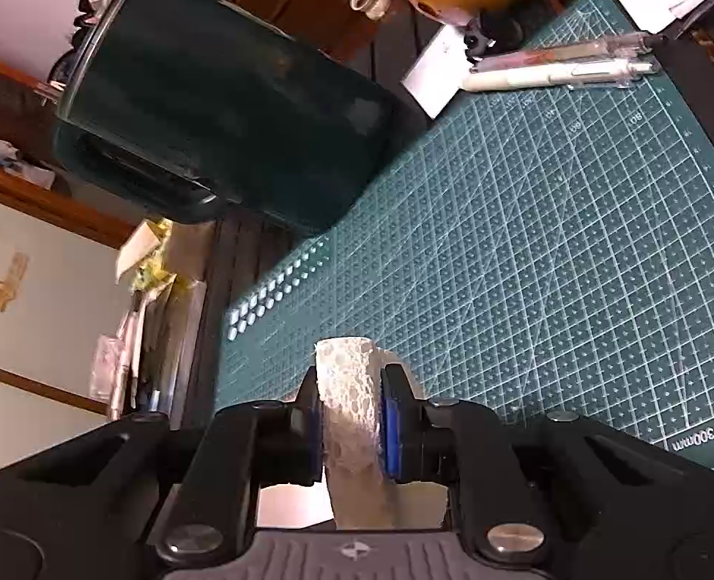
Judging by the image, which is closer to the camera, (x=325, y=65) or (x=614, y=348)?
(x=614, y=348)

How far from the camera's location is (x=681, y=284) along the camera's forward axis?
0.602 ft

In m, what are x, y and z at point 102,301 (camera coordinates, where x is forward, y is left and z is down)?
(1.970, 0.991, 0.056)

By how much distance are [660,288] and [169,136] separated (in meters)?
0.332

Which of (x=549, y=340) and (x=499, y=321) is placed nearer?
(x=549, y=340)

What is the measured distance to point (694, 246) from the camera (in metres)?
0.183

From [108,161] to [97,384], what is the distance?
11.48 inches

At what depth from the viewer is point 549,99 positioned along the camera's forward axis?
276 mm

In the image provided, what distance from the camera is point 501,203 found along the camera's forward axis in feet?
0.935

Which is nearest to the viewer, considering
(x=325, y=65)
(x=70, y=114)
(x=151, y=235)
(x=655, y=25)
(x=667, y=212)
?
(x=667, y=212)

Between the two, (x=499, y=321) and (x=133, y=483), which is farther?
(x=499, y=321)

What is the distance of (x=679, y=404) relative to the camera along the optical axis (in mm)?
170

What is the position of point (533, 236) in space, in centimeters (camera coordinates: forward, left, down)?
(25.8, -8.7, -2.5)

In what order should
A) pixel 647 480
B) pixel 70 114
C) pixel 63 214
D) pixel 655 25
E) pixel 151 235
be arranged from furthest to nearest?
pixel 63 214 > pixel 151 235 > pixel 70 114 > pixel 655 25 > pixel 647 480

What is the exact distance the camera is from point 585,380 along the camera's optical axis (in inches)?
8.18

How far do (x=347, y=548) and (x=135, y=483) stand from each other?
0.108 feet

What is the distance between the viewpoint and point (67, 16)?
208.8cm

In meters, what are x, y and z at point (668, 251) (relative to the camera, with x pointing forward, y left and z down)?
(0.192, -0.125, -0.014)

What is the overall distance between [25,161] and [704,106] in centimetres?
340.9

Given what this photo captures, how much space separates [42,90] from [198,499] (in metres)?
2.681

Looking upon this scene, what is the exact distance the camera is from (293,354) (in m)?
0.420

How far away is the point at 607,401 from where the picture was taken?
0.196 metres

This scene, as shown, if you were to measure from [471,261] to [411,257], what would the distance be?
0.056 m
